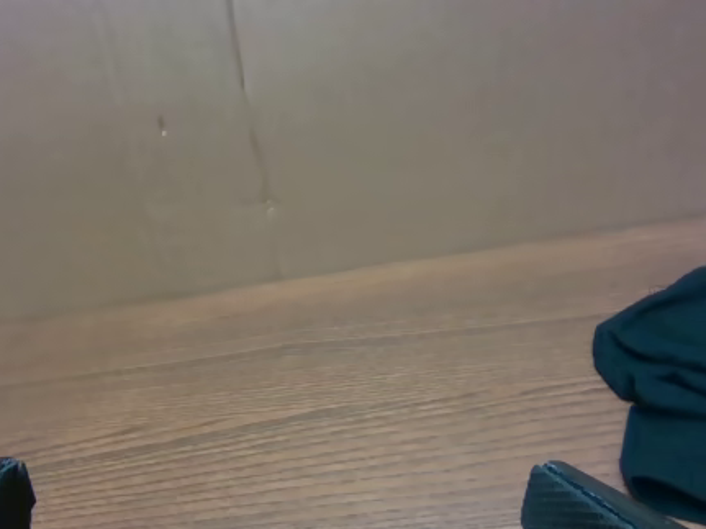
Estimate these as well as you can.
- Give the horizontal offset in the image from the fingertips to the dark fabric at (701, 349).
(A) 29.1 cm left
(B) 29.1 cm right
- B
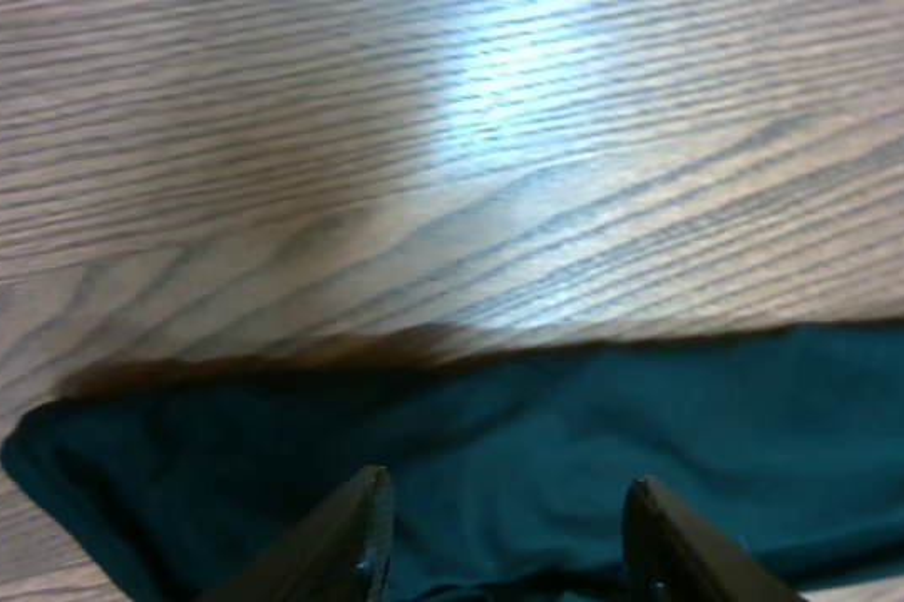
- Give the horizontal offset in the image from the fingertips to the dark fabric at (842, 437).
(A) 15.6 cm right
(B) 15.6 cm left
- A
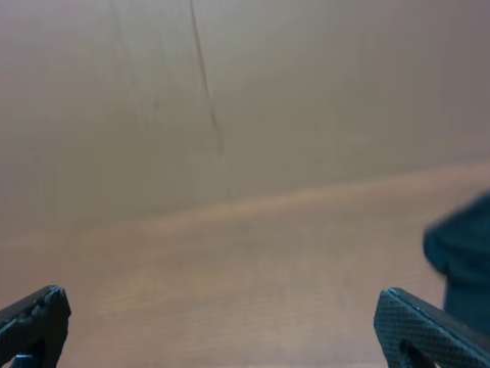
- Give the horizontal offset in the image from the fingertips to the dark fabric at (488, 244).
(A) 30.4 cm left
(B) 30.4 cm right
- B
